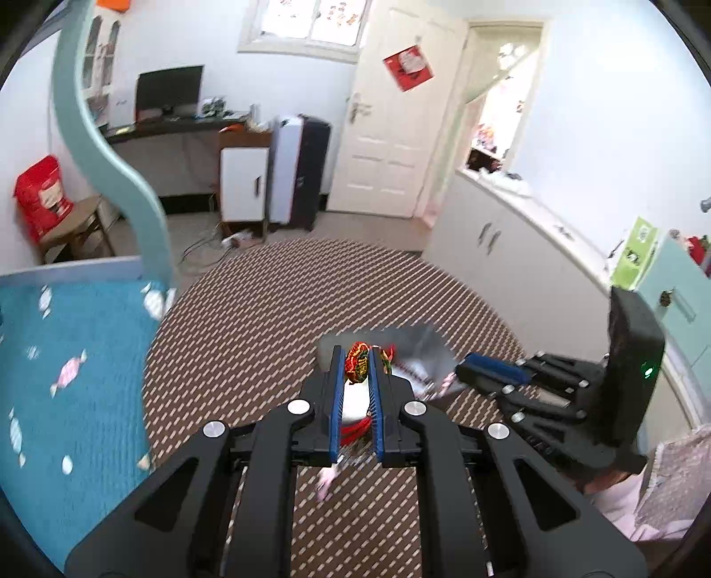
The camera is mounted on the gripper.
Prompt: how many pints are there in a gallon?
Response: there are 8 pints in a gallon.

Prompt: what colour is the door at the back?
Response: the door is white.

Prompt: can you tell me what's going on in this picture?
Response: a black gripper with blue-edged fingers is over a round table with a patterned brown cover, holding something red and gold near a grey bin, with another gripper off to the right and a desk and door behind.

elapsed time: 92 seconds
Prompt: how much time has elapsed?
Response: 92 seconds have elapsed.

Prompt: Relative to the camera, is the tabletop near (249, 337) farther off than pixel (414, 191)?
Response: no

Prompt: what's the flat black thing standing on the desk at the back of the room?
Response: a computer monitor

